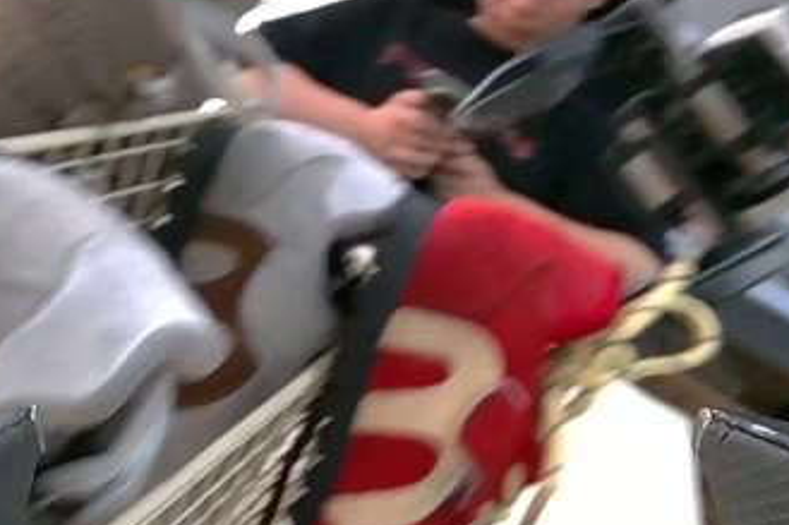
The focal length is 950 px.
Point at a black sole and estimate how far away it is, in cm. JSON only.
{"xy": [411, 221], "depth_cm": 27.2}
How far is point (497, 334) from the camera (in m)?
0.260
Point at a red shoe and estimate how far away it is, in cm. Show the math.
Pixel: (480, 284)
Edges: (312, 422), (487, 505)
Apparent span = sqrt((487 - 312)**2 + (505 - 422)**2) = 194 px
Real span ~ 5.6 cm
Distance = focal length * real span / apparent span = 950 * 5.6 / 194 = 27.4 cm
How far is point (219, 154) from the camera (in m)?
0.285
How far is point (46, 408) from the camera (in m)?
0.159
